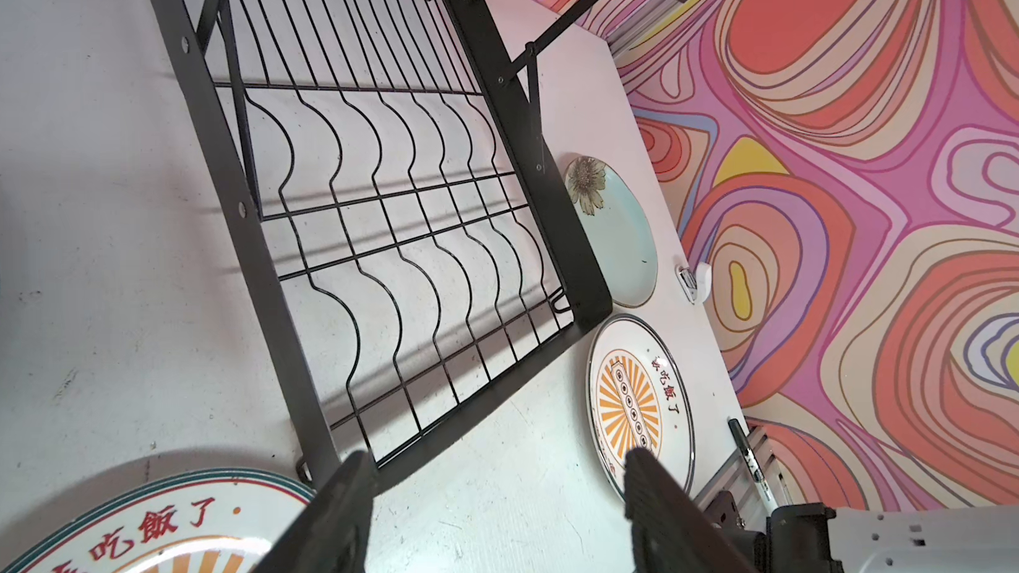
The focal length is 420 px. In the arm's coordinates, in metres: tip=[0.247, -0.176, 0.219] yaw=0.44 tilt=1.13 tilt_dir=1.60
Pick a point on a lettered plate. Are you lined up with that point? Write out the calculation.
Lettered plate: pixel (159, 552)
Going straight down, the gripper lands at: (258, 487)
Gap right in the picture ≈ -0.035 m
Gap up in the picture ≈ -0.025 m
Picture right, in the arm's axes = (cos(yaw), sin(yaw)) = (cos(0.44), sin(0.44)) = (0.905, 0.426)
Picture up, in the arm's axes = (-sin(yaw), cos(yaw)) = (-0.426, 0.905)
Move = gap right · picture right + gap up · picture up = -0.035 · (0.905, 0.426) + (-0.025) · (-0.426, 0.905) = (-0.021, -0.038) m
Goal = tip + move = (0.247, -0.176) + (-0.021, -0.038) = (0.226, -0.214) m
Distance to move = √((-0.021)² + (-0.038)²) = 0.043 m
Lined up (within 0.02 m)? 0.043 ≥ 0.02, so no
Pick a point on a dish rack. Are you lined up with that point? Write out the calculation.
Dish rack: pixel (424, 280)
Going straight down, the gripper lands at: (258, 487)
Gap right in the picture ≈ 0.084 m
Gap up in the picture ≈ 0.135 m
Picture right, in the arm's axes = (cos(yaw), sin(yaw)) = (cos(0.44), sin(0.44)) = (0.905, 0.426)
Picture up, in the arm's axes = (-sin(yaw), cos(yaw)) = (-0.426, 0.905)
Move = gap right · picture right + gap up · picture up = 0.084 · (0.905, 0.426) + 0.135 · (-0.426, 0.905) = (0.019, 0.158) m
Goal = tip + move = (0.247, -0.176) + (0.019, 0.158) = (0.266, -0.018) m
Distance to move = √(0.019² + 0.158²) = 0.159 m
Lined up (within 0.02 m)? 0.159 ≥ 0.02, so no
